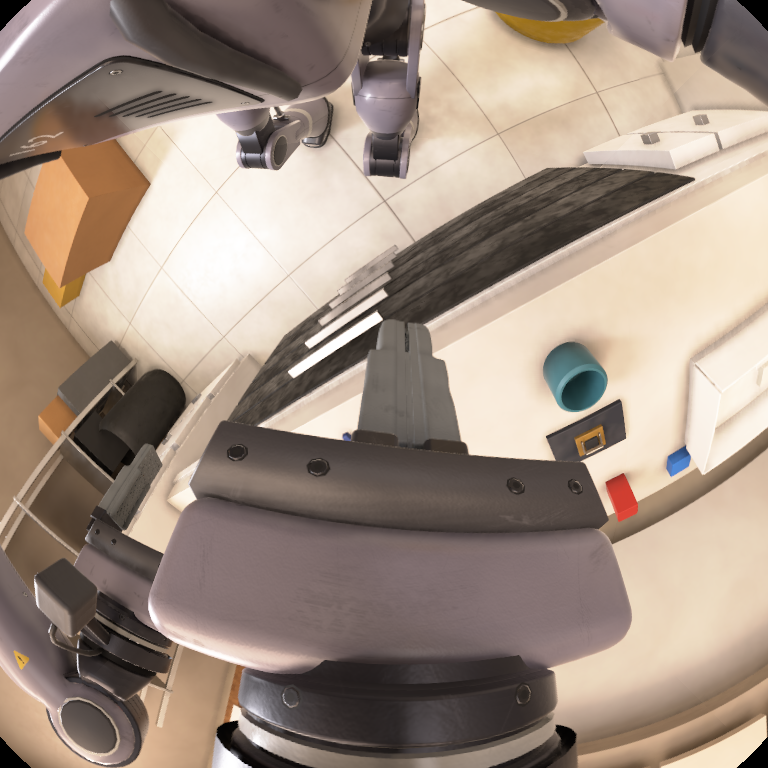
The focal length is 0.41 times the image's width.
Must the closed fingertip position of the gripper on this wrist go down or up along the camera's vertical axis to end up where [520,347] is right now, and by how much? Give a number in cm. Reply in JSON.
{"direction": "up", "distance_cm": 3.1}

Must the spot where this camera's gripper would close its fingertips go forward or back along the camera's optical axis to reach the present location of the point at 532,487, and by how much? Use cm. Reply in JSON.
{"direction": "back", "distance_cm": 8.9}

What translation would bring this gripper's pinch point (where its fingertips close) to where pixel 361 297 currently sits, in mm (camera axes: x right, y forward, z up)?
(-64, 609, 197)

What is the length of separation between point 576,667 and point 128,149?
8.934ft

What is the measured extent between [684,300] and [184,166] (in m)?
1.648

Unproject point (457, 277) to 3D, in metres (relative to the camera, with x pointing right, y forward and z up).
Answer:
(0.131, 0.527, 0.189)

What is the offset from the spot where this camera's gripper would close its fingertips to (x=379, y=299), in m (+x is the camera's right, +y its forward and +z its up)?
(-0.018, 0.484, 0.157)

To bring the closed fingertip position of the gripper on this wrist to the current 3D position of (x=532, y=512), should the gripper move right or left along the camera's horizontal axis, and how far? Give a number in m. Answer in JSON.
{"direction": "right", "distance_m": 0.023}

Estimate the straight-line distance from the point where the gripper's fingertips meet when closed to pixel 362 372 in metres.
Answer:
0.370

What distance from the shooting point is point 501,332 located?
0.388 meters

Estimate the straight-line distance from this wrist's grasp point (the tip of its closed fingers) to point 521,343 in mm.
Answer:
302

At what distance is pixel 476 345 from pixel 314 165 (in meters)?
1.004

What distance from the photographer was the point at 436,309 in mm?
479

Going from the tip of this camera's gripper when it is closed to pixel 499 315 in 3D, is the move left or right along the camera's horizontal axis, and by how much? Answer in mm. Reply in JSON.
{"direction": "right", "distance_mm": 141}

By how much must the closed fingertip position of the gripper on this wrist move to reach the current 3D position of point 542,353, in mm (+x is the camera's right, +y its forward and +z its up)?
(213, 247, 24)

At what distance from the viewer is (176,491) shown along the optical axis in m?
0.788

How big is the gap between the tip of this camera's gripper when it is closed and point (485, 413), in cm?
35.7

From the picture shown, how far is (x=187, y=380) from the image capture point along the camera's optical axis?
1618 mm

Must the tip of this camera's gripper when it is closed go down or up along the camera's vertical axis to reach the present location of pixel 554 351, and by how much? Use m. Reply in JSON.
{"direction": "up", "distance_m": 0.026}

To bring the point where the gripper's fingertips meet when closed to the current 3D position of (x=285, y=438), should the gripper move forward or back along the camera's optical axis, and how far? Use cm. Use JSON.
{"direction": "back", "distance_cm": 8.7}
